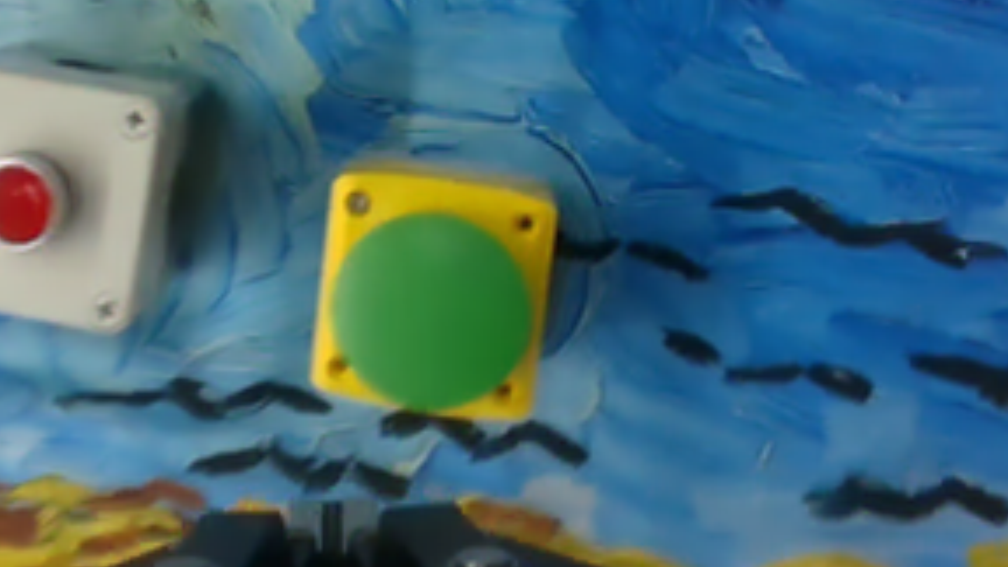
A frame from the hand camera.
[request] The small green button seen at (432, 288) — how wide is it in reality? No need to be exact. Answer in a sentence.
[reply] Measured across, the small green button seen at (432, 288) comes to 58 mm.
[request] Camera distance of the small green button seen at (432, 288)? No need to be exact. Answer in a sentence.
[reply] From where the picture was taken, the small green button seen at (432, 288) is about 464 mm away.
